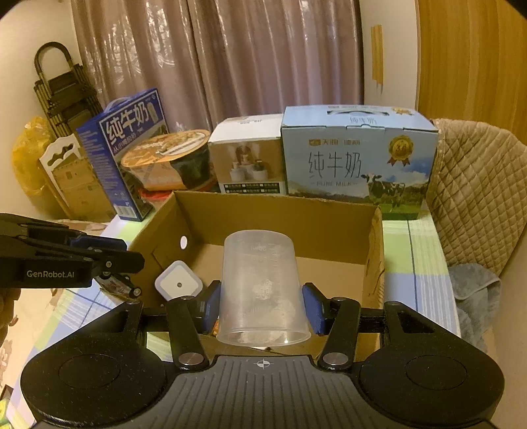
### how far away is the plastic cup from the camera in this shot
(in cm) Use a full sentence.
The camera sees the plastic cup at a depth of 12 centimeters.

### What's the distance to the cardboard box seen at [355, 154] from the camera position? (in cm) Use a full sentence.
The distance between the lens and the cardboard box seen at [355, 154] is 37 centimeters.

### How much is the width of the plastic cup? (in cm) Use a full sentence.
To fit around the plastic cup, the fingers should spread 4 centimeters.

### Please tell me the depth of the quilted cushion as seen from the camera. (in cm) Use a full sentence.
Seen from the camera, the quilted cushion lies at a depth of 45 centimeters.

